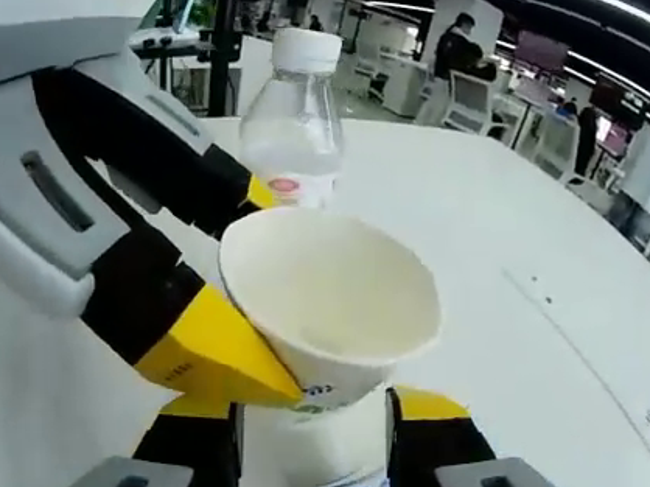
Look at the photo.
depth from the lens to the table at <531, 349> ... 23.9 centimetres.
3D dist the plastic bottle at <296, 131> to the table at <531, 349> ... 26.2 centimetres.
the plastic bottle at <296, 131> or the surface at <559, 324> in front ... The plastic bottle at <296, 131>.
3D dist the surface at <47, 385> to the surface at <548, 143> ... 296.4 centimetres.
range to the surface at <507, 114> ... 290.7 centimetres.
